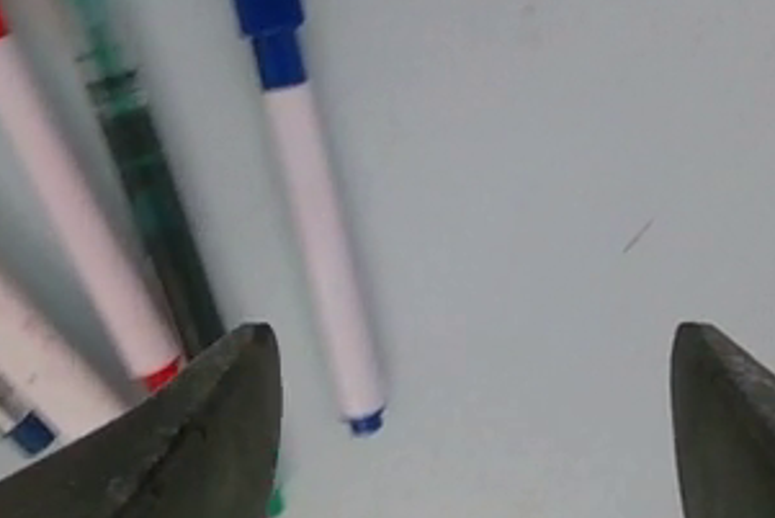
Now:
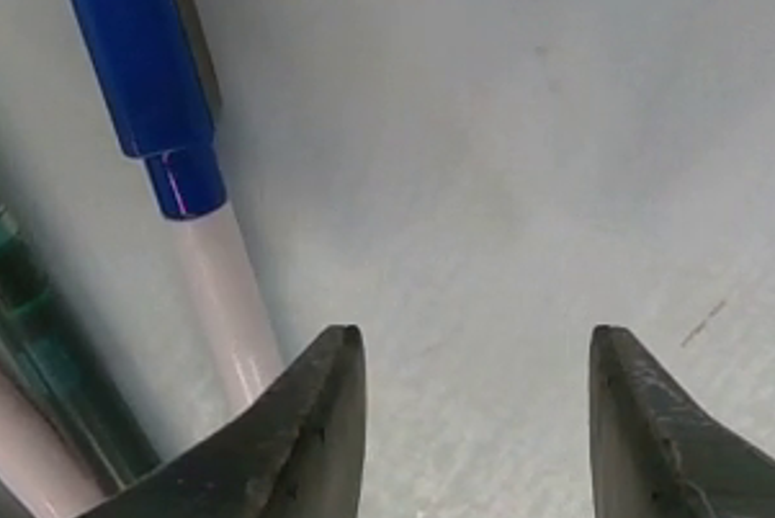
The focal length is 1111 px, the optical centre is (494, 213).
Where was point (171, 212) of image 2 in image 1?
[266, 82]
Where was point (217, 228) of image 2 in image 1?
[297, 99]
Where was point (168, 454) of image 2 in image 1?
[222, 314]
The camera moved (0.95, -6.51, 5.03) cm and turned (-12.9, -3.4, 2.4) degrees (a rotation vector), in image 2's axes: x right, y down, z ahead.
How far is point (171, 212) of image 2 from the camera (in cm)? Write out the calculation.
In image 1: (266, 82)
Lens distortion: small
Corrected for the turn = (266, 82) rotated by (12.9, 3.4, -2.4) degrees = (313, -171)
Parallax in y = -171 - 212 = -383 px
Pixels from centre = -171 - 213 = -384 px
Depth = (focal length * move down - pixels from centre * move ahead) / parallax = (1111 * (-6.51) - (-384) * 5.03) / (-383) = (-7232.61 - (-1931.52)) / (-383) = -5301.09 / (-383) = 13.8 cm
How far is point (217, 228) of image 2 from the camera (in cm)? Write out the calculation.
In image 1: (297, 99)
Lens distortion: small
Corrected for the turn = (297, 99) rotated by (12.9, 3.4, -2.4) degrees = (346, -154)
Parallax in y = -154 - 228 = -382 px
Pixels from centre = -154 - 213 = -367 px
Depth = (focal length * move down - pixels from centre * move ahead) / parallax = (1111 * (-6.51) - (-367) * 5.03) / (-382) = (-7232.61 - (-1846.01)) / (-382) = -5386.6 / (-382) = 14.1 cm
